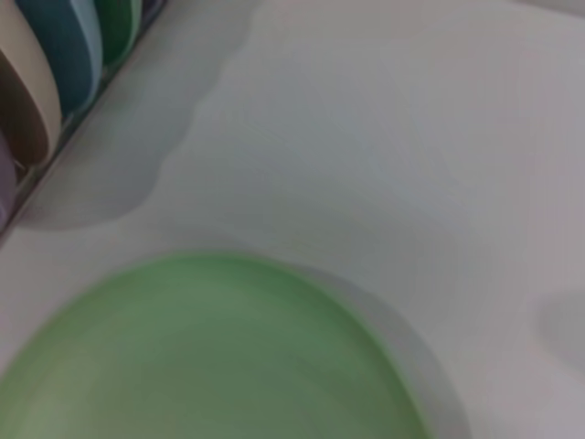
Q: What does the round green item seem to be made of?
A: Probably plastic
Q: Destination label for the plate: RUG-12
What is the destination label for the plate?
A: The destination label for the plate is RUG-12.
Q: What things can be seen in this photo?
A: A green plate, several colored dishes in a rack, a white surface
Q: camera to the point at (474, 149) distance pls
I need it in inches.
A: 12.1
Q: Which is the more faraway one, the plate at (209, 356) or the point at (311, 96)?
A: point at (311, 96)
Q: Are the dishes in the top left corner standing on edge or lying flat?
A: They are standing on edge in a row.
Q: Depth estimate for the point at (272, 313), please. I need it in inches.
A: 10.9
